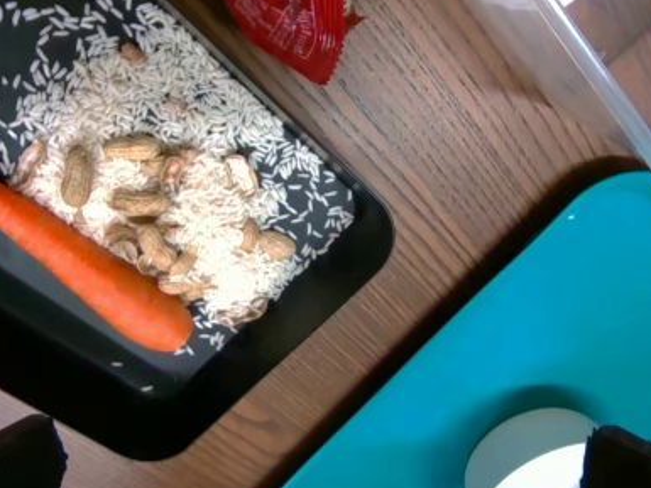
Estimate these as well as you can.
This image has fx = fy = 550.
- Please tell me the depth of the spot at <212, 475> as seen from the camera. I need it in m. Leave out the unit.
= 0.349
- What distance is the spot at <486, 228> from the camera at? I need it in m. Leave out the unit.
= 0.305
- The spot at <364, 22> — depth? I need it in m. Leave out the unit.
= 0.252
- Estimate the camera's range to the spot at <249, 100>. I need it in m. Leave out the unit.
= 0.254
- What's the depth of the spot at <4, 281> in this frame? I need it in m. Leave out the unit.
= 0.273
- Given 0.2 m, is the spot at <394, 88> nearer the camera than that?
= Nope.
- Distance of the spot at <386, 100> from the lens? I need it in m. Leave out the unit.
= 0.268
